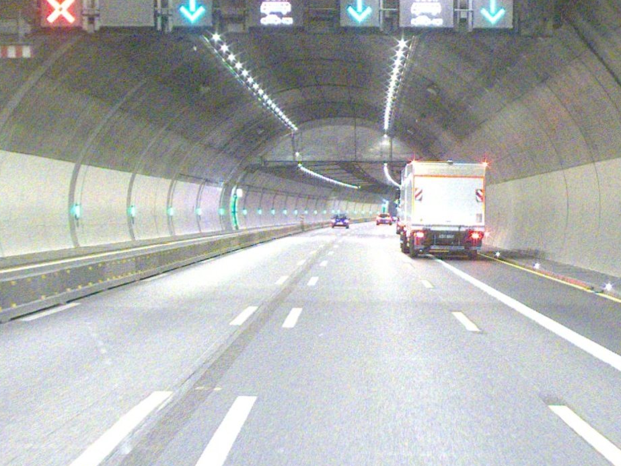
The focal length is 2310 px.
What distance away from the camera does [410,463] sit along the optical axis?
47.4ft

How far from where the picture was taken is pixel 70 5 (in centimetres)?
4694

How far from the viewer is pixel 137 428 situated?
52.7 feet

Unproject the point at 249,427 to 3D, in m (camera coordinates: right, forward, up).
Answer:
(-0.44, 16.38, -1.37)

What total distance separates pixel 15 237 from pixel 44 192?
6003 millimetres

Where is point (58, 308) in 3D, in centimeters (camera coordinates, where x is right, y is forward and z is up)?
(-363, 3339, -108)

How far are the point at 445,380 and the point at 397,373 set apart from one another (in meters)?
0.90

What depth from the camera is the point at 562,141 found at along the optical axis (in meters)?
77.2

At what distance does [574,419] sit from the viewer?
1779cm

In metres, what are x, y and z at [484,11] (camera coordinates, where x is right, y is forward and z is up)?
(3.55, 46.98, 4.48)

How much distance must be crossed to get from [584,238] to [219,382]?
53963mm

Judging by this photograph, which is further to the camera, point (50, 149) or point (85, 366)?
point (50, 149)

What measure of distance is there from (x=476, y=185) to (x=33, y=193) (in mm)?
17637

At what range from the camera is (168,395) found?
18.7 metres

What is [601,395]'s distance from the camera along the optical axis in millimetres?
20242

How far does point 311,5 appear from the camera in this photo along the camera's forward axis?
46.8 metres

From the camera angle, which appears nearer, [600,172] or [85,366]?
[85,366]

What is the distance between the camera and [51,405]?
59.6 ft

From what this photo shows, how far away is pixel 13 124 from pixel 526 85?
19996 mm

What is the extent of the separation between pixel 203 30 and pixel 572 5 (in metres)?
8.57
